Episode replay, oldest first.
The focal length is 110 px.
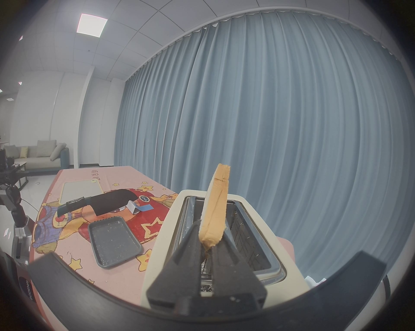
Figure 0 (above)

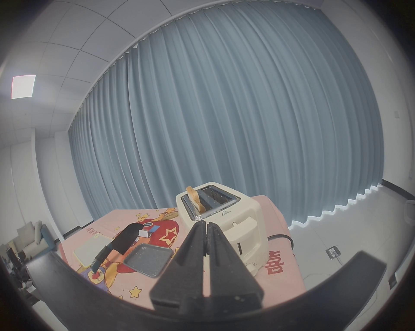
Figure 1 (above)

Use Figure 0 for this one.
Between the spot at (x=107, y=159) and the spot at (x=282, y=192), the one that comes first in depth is the spot at (x=282, y=192).
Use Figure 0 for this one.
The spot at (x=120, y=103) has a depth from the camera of 2.66 metres.
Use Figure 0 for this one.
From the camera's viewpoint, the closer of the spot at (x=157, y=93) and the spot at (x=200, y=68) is the spot at (x=200, y=68).
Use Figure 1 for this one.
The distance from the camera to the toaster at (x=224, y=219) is 0.15 metres.
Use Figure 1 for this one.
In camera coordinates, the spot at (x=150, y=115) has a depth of 1.05 metres.
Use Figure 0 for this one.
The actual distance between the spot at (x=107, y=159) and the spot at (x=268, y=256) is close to 4.16 metres.
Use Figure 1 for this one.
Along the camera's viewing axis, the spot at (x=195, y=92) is 0.90 metres out.
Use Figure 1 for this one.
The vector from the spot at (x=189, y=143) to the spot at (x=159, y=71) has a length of 0.90 metres.
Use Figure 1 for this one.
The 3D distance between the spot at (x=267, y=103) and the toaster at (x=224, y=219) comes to 1.01 metres.
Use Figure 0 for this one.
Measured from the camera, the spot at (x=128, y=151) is 2.16 metres away.
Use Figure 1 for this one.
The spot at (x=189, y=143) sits 1.01 metres from the camera.
